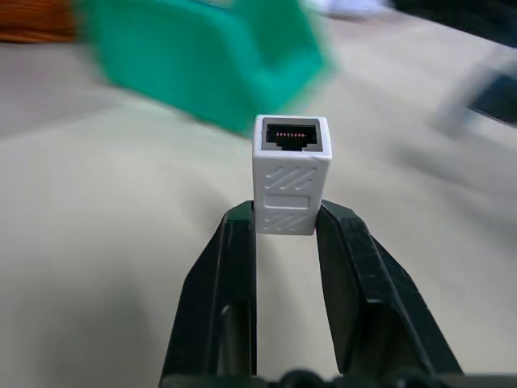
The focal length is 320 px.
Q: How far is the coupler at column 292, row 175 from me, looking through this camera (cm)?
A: 9 cm
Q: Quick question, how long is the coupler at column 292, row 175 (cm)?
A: 4 cm
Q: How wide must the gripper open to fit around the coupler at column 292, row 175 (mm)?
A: 20 mm
